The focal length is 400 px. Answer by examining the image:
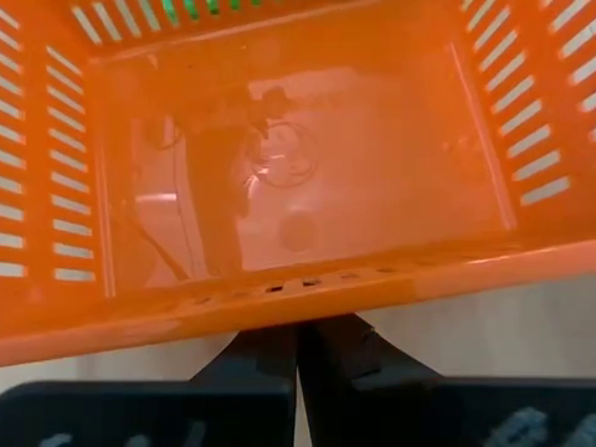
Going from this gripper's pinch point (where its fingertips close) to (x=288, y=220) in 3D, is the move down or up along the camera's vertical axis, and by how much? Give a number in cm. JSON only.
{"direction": "up", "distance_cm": 2.1}

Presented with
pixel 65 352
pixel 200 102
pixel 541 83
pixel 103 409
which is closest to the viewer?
pixel 103 409

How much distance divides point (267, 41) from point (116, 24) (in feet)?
0.17

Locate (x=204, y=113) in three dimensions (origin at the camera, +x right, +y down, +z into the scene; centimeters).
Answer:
(-3.3, -3.8, 13.7)

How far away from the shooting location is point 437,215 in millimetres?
123

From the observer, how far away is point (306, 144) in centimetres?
13.3

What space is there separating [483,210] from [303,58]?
7.8cm

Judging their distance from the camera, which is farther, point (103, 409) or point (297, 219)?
point (297, 219)

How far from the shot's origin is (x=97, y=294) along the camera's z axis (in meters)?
0.12

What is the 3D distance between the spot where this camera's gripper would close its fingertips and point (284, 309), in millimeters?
46

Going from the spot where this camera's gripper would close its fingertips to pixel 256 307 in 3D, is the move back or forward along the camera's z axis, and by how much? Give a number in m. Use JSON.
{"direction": "back", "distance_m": 0.046}

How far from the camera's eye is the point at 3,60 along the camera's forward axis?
99mm

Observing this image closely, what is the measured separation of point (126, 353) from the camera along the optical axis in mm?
118

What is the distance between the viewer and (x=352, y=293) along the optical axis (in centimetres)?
6.4

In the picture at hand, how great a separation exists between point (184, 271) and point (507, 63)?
0.12 metres

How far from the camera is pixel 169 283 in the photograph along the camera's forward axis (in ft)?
0.40

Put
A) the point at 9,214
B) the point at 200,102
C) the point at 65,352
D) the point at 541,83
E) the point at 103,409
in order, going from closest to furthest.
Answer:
the point at 103,409, the point at 65,352, the point at 9,214, the point at 541,83, the point at 200,102

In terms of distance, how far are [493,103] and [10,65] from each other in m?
0.14

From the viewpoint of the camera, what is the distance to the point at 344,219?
125 mm

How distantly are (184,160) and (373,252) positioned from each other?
0.07m

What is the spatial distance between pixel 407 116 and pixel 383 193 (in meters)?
0.03

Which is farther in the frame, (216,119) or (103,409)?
(216,119)

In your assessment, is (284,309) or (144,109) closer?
(284,309)

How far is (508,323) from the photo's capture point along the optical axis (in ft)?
0.39

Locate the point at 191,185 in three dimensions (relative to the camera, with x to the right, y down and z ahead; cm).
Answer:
(-3.5, -1.2, 13.0)

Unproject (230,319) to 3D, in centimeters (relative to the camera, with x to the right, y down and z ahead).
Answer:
(-1.1, 1.5, 6.3)

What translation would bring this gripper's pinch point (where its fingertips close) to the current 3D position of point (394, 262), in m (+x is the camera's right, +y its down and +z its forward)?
(0.027, -0.009, 0.005)
